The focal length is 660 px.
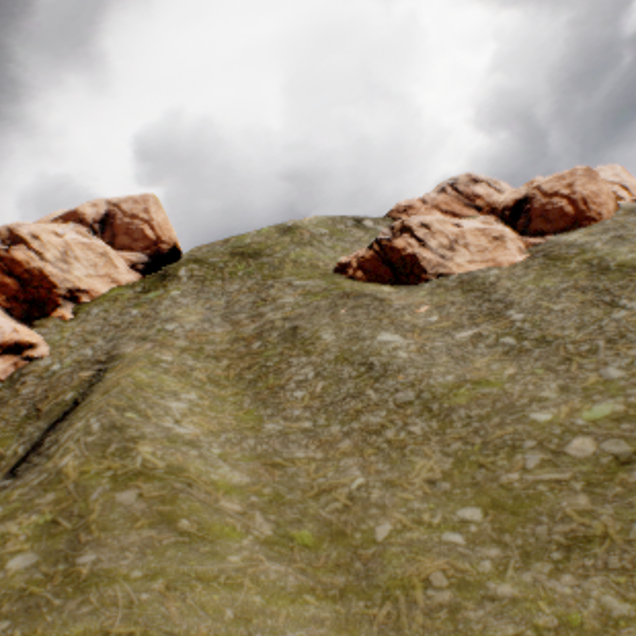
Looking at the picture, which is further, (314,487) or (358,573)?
(314,487)

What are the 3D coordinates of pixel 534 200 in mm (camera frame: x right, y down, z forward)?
(19927, -10746, 59020)

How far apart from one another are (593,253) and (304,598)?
34749 millimetres

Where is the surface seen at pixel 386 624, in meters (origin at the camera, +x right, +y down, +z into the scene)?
(2.23, 9.75, 20.76)

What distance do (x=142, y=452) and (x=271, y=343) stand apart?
18100 millimetres

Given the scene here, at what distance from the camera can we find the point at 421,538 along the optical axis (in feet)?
80.8

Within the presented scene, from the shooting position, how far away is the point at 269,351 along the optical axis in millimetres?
46918

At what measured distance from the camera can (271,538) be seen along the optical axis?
1021 inches

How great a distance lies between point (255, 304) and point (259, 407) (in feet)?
68.4

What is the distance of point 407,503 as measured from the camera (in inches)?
1062

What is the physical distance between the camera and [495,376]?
1384 inches

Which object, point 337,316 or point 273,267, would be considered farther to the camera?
point 273,267

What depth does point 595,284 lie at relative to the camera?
135 feet

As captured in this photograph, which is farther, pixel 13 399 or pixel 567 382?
pixel 13 399

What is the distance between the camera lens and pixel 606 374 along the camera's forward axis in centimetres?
3148

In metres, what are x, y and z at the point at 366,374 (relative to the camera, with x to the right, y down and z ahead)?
(2.96, 3.38, 38.93)

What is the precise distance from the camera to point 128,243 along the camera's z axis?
7648 centimetres

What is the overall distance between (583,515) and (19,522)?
2245cm

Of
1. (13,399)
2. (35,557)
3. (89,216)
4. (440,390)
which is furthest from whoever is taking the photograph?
(89,216)

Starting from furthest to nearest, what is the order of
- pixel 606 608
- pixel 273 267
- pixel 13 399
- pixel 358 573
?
pixel 273 267
pixel 13 399
pixel 358 573
pixel 606 608

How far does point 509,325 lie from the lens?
41.0 metres

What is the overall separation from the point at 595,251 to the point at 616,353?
1629cm

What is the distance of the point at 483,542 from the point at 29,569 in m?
16.7
